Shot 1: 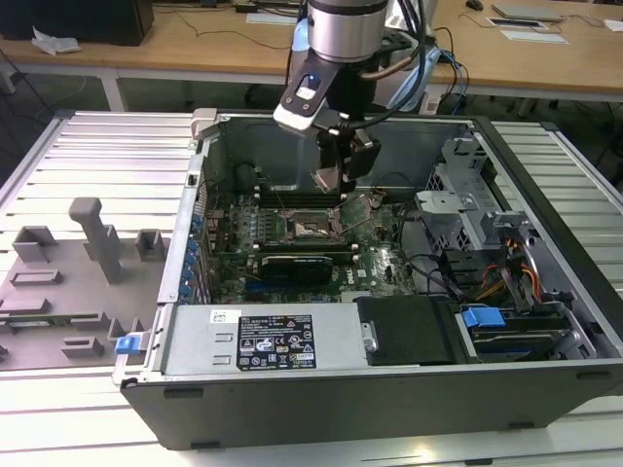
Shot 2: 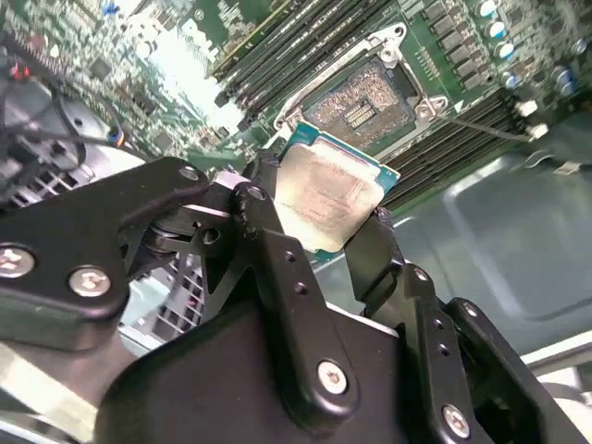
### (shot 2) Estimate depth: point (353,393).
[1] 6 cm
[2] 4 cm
1

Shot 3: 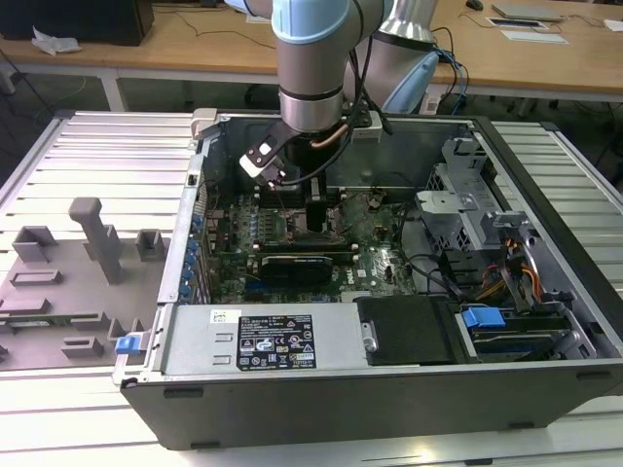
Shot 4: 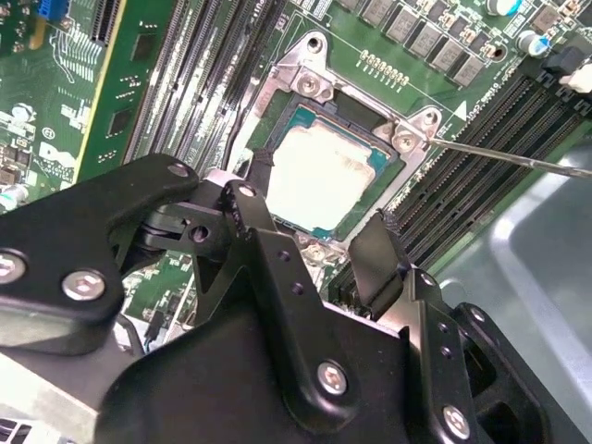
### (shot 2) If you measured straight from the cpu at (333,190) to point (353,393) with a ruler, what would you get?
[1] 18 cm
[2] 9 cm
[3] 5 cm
2

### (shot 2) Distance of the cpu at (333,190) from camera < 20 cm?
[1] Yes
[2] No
1

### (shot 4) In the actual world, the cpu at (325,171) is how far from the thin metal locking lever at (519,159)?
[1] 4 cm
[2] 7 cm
2

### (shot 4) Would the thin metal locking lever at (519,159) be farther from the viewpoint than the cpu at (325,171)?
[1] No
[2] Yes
1

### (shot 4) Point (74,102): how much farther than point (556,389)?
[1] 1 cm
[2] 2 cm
2

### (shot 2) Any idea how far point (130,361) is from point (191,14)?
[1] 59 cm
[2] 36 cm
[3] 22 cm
3

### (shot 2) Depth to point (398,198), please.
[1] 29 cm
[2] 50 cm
1

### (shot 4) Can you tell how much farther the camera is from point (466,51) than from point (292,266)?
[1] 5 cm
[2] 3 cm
1

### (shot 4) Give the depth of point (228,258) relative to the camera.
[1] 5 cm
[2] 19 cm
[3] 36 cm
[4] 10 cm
4

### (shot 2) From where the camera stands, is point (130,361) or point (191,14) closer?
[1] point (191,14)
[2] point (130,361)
2

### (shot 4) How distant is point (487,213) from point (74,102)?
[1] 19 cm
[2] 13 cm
1

